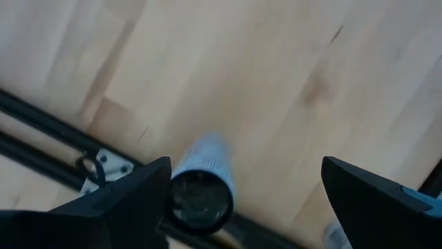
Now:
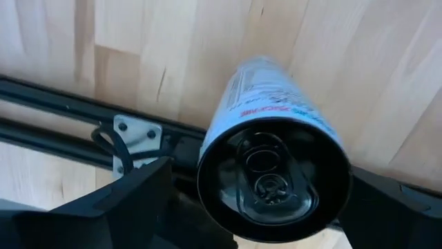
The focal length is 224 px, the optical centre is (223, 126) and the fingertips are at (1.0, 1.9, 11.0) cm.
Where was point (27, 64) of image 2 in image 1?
[41, 94]
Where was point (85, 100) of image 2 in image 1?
[79, 132]
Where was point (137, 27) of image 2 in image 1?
[139, 95]
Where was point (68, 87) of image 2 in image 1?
[68, 119]
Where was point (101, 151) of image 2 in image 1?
[76, 175]
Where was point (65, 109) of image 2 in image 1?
[60, 135]
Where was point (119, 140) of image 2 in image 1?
[99, 168]
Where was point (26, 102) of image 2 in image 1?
[27, 120]
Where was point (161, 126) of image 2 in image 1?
[133, 164]
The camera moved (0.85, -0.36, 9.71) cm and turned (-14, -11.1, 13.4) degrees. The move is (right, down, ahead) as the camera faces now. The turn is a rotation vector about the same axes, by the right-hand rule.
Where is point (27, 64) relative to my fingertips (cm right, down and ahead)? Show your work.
Match in image 1: (41, 94)
Lens distortion: small
With the camera's turn undone = (41, 94) rotated by (14, 11.1, -13.4) degrees = (90, 79)
Disparity in x = 90 - 27 = 63 px
Pixels from centre = 90 - 223 = -133 px
Depth = (focal length · move right - pixels from centre · move ahead) / disparity = (224 · 0.85 - (-133) · 9.71) / 63 = (190.4 - (-1291.43)) / 63 = 1481.83 / 63 = 23.5 cm
Right of the camera ≈ -20.8 cm
Down from the camera ≈ -6.6 cm
Offset = (right, down, depth) - fingertips = (-20.8, -6.6, 23.5) - (1.0, 1.9, 11.0) = (-21.8, -8.5, 12.5) cm
Would closing now pinch that exact spot? no
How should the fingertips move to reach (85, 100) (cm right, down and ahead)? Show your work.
Match in image 1: (79, 132)
Lens distortion: small
With the camera's turn undone = (79, 132) rotated by (14, 11.1, -13.4) degrees = (132, 105)
Disparity in x = 132 - 85 = 47 px
Pixels from centre = 132 - 223 = -91 px
Depth = (focal length · move right - pixels from centre · move ahead) / disparity = (224 · 0.85 - (-91) · 9.71) / 47 = (190.4 - (-883.61)) / 47 = 1074.01 / 47 = 22.9 cm
Right of the camera = (x - centre x) · depth / focal length = (85 - 223) · 22.9 / 224 = -14.1 cm
Down from the camera = (y - centre y) · depth / focal length = (100 - 126) · 22.9 / 224 = -2.7 cm
Offset = (right, down, depth) - fingertips = (-14.1, -2.7, 22.9) - (1.0, 1.9, 11.0) = (-15.1, -4.6, 11.9) cm
Would closing now pinch that exact spot? no
